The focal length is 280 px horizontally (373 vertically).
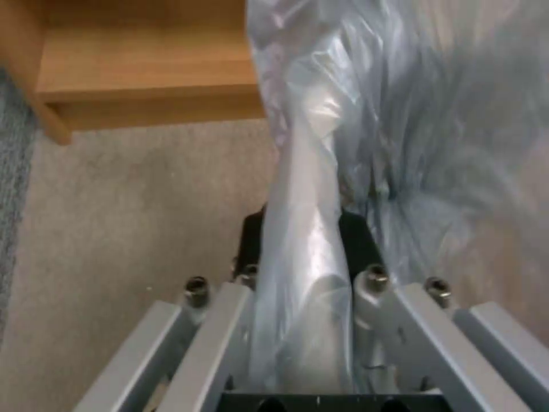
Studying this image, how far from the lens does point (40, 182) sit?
1.012ft

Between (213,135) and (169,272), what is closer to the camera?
(169,272)

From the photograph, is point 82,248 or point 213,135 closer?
point 82,248

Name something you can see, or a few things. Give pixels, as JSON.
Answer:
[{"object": "bag", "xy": [309, 228]}]

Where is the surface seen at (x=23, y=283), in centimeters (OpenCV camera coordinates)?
(-25.5, 5.9, 28.3)

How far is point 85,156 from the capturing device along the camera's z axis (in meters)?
0.325

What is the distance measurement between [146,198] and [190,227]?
5.5 cm

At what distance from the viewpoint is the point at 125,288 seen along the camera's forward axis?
11.53 inches

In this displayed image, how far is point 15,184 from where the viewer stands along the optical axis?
1.002 feet

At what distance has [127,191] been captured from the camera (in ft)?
1.047

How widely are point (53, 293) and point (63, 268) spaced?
0.78 inches

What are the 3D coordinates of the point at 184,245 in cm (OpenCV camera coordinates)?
(-10.1, 3.4, 31.4)

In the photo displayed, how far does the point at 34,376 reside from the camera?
264mm

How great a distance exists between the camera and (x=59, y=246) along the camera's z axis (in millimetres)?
295

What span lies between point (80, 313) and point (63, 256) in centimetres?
5.0

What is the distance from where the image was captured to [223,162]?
375mm

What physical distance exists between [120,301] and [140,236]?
5.4 centimetres

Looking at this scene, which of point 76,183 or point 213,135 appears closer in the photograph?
point 76,183
